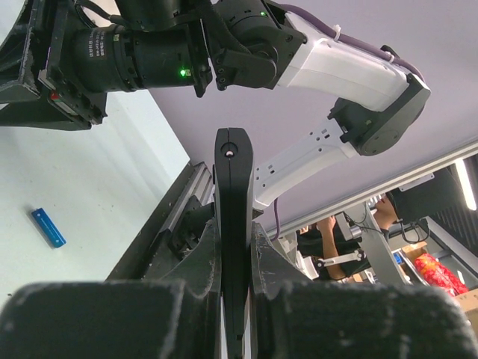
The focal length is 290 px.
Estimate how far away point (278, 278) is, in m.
0.080
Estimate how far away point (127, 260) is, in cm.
38.5
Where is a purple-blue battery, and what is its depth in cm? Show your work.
Location: (39, 215)
Opposite edges: (36, 210), (60, 245)
Size in pixels = sqrt((60 - 36)**2 + (245 - 210)**2) = 42 px
True size ~ 4.2 cm
Distance from the camera = focal length * true size / size in pixels = 290 * 4.2 / 42 = 29.0 cm
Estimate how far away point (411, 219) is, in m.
0.945
